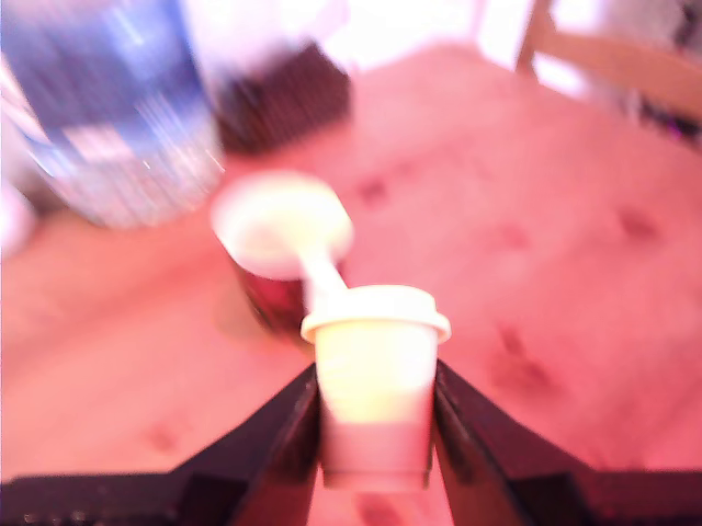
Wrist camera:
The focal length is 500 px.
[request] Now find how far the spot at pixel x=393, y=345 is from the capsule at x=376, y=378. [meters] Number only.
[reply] 0.008
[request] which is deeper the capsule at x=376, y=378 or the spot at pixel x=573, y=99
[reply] spot at pixel x=573, y=99
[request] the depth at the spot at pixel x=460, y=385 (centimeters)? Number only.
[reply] 11.4
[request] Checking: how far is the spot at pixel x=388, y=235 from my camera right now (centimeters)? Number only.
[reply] 45.9
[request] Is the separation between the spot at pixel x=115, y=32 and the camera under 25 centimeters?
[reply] no
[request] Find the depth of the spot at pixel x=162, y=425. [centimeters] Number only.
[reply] 33.1
